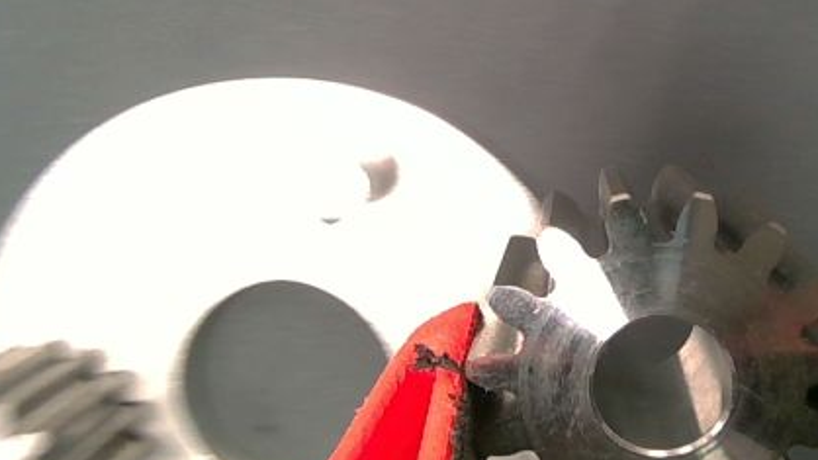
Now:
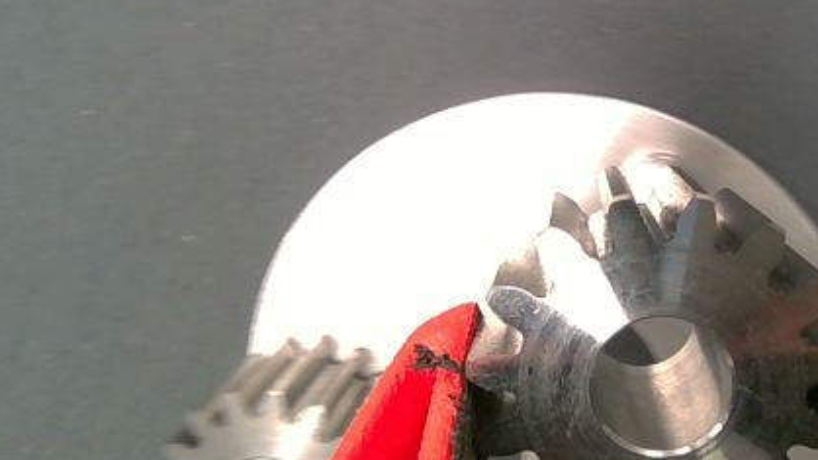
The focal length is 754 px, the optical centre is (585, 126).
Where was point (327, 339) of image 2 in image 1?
[56, 343]
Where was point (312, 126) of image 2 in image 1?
[24, 124]
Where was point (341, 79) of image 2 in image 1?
[50, 75]
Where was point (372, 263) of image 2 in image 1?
[91, 257]
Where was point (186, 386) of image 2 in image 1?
out of view
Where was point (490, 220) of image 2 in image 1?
[205, 205]
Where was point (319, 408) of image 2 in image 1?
[6, 403]
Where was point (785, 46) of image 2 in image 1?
[493, 15]
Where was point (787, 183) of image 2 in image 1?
[506, 151]
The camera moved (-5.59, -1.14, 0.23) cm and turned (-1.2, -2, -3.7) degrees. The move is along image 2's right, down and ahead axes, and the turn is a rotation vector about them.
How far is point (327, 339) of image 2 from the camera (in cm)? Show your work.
Match in image 1: (56, 343)
Lens distortion: small
Corrected for the turn = (56, 343) rotated by (1.2, 2, 3.7) degrees = (85, 288)
Disparity in x = 85 - 327 = -242 px
Pixels from centre = 85 - 585 = -500 px
Depth = (focal length × move right - pixels from centre × move ahead) / disparity = (754 × (-5.59) - (-500) × 0.23) / (-242) = (-4214.86 - (-115)) / (-242) = -4099.86 / (-242) = 16.9 cm
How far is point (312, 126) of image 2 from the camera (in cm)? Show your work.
Match in image 1: (24, 124)
Lens distortion: small
Corrected for the turn = (24, 124) rotated by (1.2, 2, 3.7) degrees = (65, 74)
Disparity in x = 65 - 312 = -247 px
Pixels from centre = 65 - 585 = -520 px
Depth = (focal length × move right - pixels from centre × move ahead) / disparity = (754 × (-5.59) - (-520) × 0.23) / (-247) = (-4214.86 - (-119.6)) / (-247) = -4095.26 / (-247) = 16.6 cm
